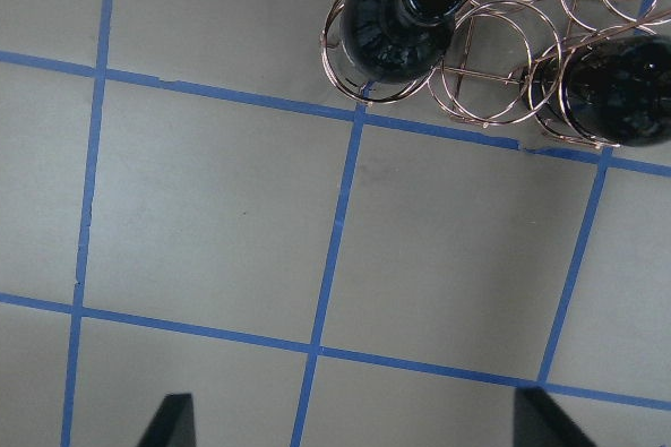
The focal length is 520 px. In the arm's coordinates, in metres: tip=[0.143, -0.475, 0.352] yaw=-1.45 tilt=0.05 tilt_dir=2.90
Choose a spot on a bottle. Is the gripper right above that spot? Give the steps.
Bottle: pixel (411, 44)
Where the gripper would land: (331, 217)
Gap right in the image ≈ 0.045 m
Gap up in the image ≈ 0.131 m
Image right, in the arm's axes = (cos(yaw), sin(yaw)) = (cos(-1.45), sin(-1.45)) = (0.121, -0.993)
Image up, in the arm's axes = (-sin(yaw), cos(yaw)) = (0.993, 0.121)
Move = gap right * image right + gap up * image up = 0.045 * (0.121, -0.993) + 0.131 * (0.993, 0.121) = (0.136, -0.029) m
New position = tip + move = (0.143, -0.475) + (0.136, -0.029) = (0.279, -0.504) m
Distance to move = sqrt(0.136^2 + (-0.029)^2) = 0.139 m
Lined up (within 0.02 m)? 0.139 >= 0.02, so no
